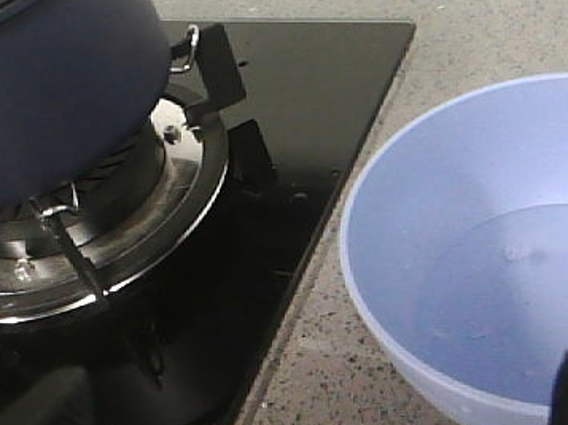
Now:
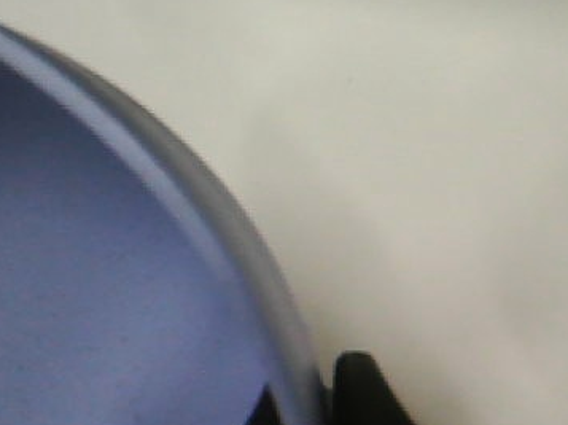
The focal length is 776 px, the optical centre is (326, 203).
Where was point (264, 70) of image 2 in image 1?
out of view
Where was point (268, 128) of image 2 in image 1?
out of view
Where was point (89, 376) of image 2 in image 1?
out of view
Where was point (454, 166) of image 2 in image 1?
out of view
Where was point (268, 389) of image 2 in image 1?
on the gripper
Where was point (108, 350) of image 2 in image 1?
out of view
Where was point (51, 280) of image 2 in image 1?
out of view
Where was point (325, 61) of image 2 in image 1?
out of view
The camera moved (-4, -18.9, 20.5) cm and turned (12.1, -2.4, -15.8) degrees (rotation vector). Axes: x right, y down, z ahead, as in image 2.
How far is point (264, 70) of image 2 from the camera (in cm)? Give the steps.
In image 1: out of view, so can't triangulate
Depth: about 35.2 cm
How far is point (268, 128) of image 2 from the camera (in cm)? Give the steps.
In image 1: out of view, so can't triangulate
Depth: about 36.6 cm
